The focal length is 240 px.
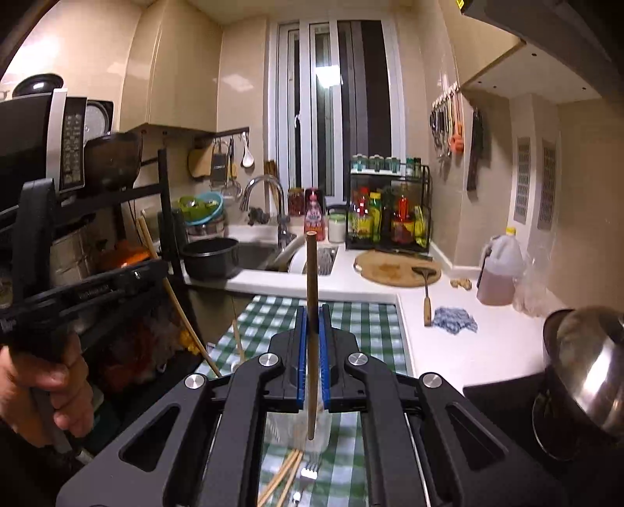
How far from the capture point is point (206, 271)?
2.554ft

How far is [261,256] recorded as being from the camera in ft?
3.722

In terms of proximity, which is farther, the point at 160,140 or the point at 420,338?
the point at 160,140

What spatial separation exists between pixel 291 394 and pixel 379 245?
1.093m

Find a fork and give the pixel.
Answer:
(310, 470)

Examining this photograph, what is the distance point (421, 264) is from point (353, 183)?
49.9cm

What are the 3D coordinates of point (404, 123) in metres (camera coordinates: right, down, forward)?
(0.490, -0.698, 1.067)

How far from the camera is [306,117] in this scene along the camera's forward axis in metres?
1.219

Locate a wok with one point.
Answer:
(585, 367)

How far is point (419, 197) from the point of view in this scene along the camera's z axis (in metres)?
1.041

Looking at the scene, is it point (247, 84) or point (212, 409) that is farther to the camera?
point (247, 84)

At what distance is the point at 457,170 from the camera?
0.707m

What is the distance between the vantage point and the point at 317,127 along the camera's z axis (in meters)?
1.226

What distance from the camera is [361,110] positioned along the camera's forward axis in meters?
1.130

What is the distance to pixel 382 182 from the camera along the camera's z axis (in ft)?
3.677

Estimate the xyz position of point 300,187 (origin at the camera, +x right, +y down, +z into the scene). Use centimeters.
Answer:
(-6.8, -39.8, 136.5)

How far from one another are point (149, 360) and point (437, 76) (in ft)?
5.507

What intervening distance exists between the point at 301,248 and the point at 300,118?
807 mm

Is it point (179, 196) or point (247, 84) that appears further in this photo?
point (179, 196)

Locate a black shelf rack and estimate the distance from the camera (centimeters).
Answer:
(117,218), 82.0 centimeters
